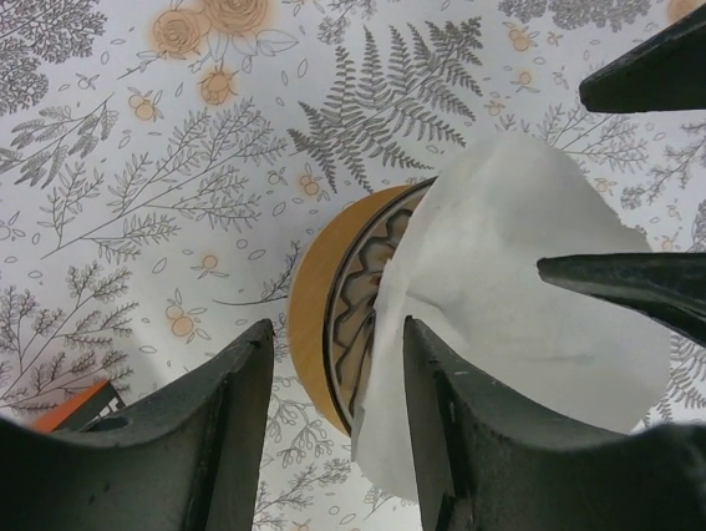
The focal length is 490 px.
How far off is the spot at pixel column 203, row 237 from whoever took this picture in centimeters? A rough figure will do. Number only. 30
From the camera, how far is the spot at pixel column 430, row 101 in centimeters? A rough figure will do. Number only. 33
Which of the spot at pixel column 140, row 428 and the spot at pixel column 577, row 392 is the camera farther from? spot at pixel column 577, row 392
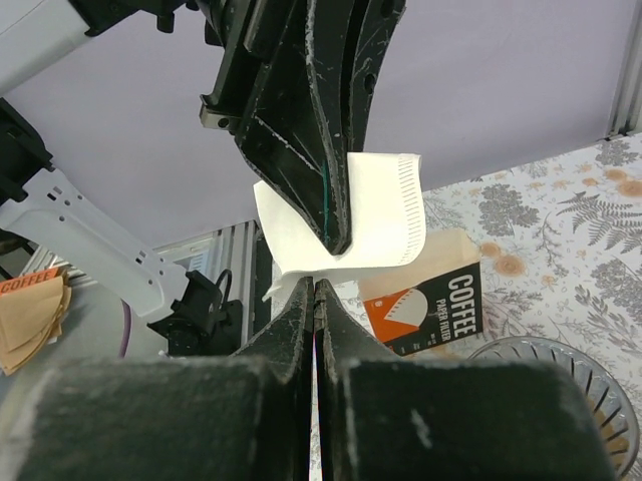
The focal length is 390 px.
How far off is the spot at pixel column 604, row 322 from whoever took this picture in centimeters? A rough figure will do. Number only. 46
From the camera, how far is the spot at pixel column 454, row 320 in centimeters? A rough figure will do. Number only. 47
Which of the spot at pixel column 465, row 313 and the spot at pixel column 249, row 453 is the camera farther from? spot at pixel column 465, row 313
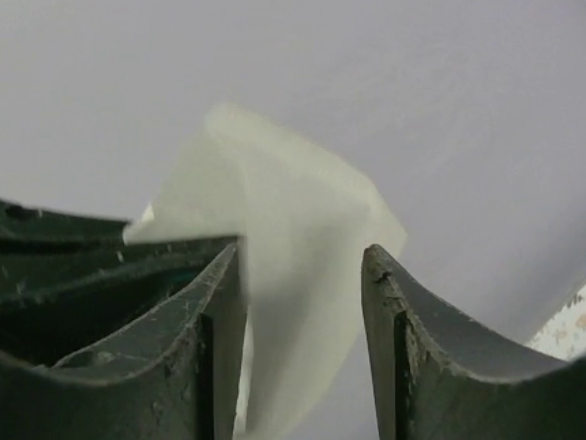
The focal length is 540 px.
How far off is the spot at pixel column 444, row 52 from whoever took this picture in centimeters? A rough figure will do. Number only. 61
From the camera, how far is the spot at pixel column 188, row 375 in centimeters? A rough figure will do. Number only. 8
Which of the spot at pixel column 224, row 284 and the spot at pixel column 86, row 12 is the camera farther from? spot at pixel column 86, row 12
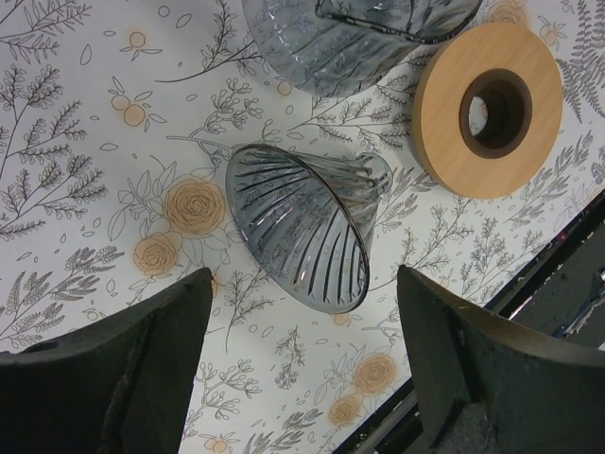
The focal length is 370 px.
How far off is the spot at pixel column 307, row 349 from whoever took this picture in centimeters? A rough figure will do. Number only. 29
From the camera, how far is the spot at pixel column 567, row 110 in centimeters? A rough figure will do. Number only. 31
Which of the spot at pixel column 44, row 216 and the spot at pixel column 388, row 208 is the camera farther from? spot at pixel column 388, row 208
